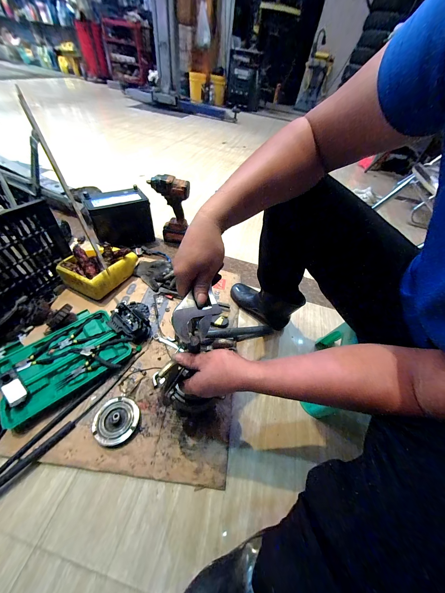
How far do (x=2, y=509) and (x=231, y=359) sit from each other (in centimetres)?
57.9

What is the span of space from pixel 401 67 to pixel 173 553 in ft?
2.61

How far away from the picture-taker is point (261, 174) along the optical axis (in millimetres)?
296

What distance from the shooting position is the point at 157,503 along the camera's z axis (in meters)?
0.44

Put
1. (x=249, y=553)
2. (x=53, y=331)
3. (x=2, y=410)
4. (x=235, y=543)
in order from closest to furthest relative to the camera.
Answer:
(x=249, y=553) < (x=235, y=543) < (x=2, y=410) < (x=53, y=331)

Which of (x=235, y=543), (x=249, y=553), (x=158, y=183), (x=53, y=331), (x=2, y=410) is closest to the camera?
(x=249, y=553)

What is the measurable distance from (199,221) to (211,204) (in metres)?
0.03

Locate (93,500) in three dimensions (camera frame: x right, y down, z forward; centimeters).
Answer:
(-27.4, 43.2, 43.2)

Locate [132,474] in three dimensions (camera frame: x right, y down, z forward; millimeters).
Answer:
(-201, 397, 455)

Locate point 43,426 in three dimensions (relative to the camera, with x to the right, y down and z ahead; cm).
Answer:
(-42.7, 31.0, 48.7)

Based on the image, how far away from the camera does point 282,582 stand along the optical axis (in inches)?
8.73

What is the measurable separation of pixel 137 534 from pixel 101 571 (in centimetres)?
7.0

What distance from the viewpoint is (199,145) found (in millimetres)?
2225

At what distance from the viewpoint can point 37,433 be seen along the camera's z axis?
1.566 feet

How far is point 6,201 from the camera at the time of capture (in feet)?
2.24

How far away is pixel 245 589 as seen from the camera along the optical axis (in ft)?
1.00

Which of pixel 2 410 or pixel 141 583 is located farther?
pixel 2 410

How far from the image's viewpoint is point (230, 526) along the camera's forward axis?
42.8 cm

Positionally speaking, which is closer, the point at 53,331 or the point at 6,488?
the point at 6,488

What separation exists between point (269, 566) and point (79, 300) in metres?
0.79

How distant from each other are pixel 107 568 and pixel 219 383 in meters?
0.45

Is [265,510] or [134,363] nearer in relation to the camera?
[265,510]

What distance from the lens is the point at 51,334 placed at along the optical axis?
620mm
